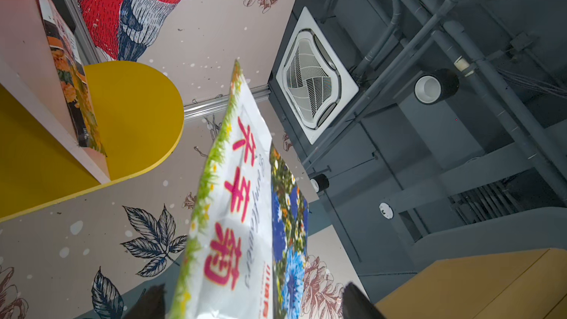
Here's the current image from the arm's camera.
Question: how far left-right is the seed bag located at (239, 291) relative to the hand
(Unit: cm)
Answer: left: 0.5

